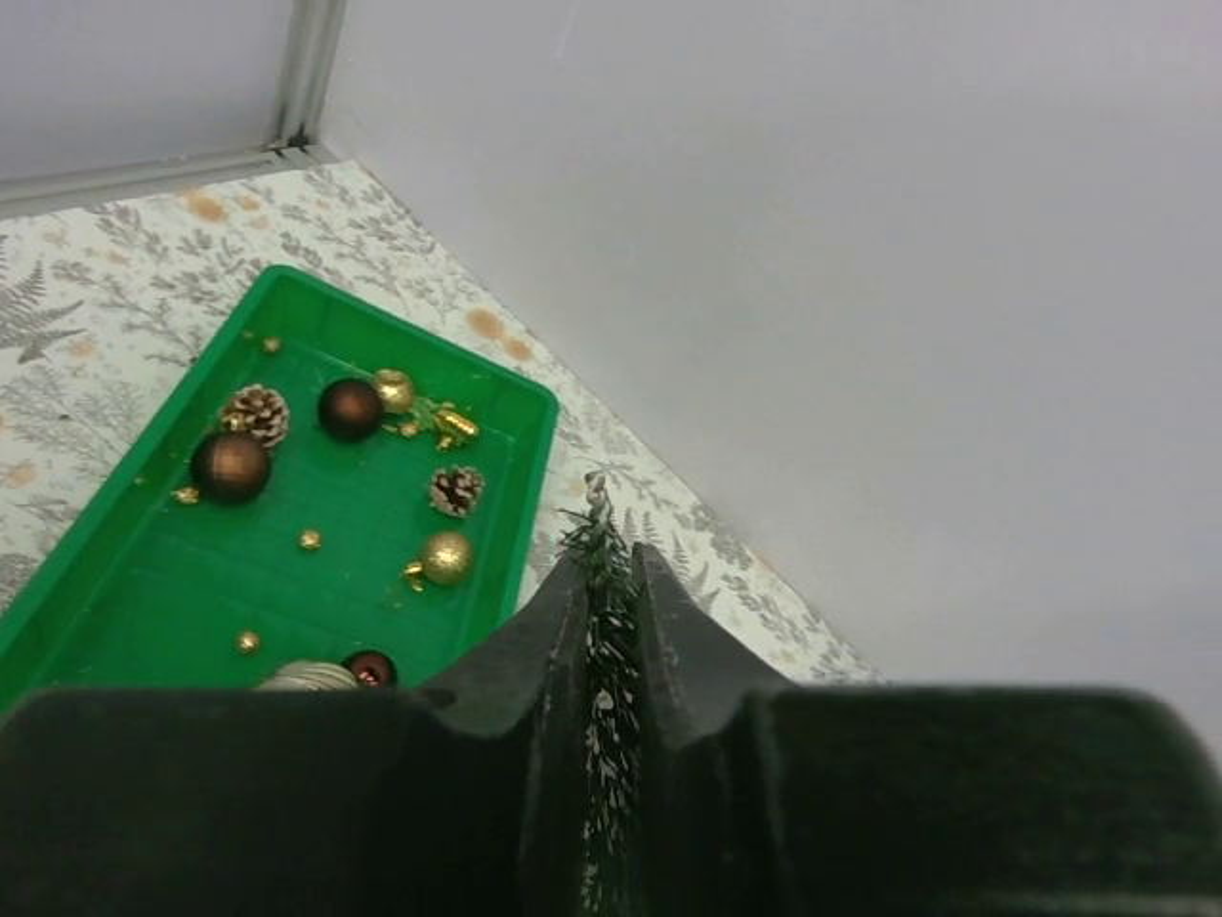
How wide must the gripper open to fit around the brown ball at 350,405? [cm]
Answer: Somewhere near 4.6 cm.
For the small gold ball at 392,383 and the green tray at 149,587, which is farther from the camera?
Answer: The small gold ball is further.
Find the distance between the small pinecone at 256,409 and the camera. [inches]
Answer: Approximately 19.7 in.
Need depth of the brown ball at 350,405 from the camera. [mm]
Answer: Somewhere near 544 mm.
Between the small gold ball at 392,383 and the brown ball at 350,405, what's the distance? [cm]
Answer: Just about 4.8 cm.
